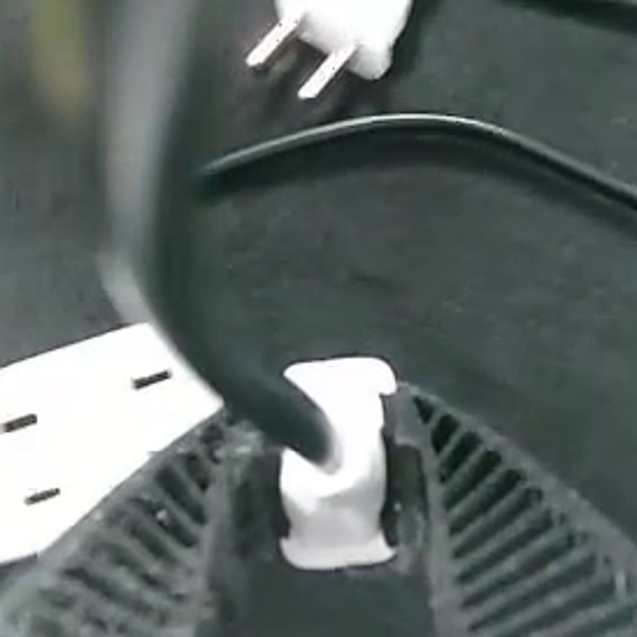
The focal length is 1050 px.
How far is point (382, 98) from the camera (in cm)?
20.8
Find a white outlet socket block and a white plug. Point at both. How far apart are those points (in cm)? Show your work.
White outlet socket block: pixel (40, 447), depth ≈ 16.8 cm
White plug: pixel (342, 510), depth ≈ 12.2 cm
Difference across the image ≈ 5.0 cm
Depth difference = 16.8 − 12.2 = 4.6 cm
Distance = √(difference across the image² + depth difference²) = √(5.0² + 4.6²) = 6.8 cm
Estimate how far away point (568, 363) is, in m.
0.19
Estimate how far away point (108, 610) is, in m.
0.09
